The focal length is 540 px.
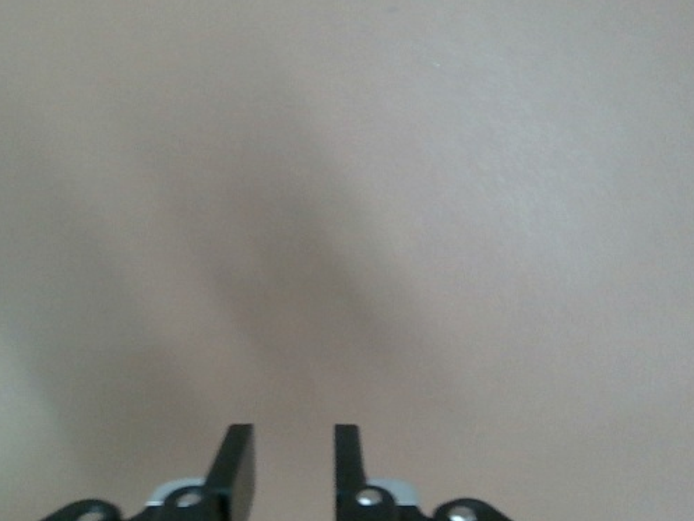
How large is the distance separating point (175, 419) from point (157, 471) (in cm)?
4.5

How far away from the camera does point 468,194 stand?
13.58 inches

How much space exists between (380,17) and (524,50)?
0.09 meters

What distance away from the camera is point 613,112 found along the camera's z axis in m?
0.33

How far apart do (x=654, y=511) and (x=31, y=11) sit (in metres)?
0.54

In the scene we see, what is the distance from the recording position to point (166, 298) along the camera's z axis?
0.38m

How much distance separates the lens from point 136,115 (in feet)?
1.19

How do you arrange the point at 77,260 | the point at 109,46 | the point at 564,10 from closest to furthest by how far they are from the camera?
the point at 564,10 < the point at 109,46 < the point at 77,260

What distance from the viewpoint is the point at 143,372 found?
390mm

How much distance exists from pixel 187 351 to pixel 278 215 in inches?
4.66

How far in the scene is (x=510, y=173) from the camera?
0.34m

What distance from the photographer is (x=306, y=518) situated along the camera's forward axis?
391 millimetres

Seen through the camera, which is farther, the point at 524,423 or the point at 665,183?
the point at 524,423

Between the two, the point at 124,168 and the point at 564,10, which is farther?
the point at 124,168

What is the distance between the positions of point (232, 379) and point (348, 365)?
8.4 centimetres

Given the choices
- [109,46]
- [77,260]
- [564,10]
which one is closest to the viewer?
[564,10]

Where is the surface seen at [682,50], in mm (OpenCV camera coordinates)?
(195, -122, 319)

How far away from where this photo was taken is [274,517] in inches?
15.50

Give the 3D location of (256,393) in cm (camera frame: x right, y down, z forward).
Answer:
(-6.4, 9.3, 38.1)

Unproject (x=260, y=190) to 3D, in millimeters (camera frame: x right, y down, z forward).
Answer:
(-58, -47, 360)

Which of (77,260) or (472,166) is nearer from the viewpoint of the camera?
(472,166)

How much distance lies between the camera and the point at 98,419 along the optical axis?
39.9 cm

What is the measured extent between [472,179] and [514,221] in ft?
0.12
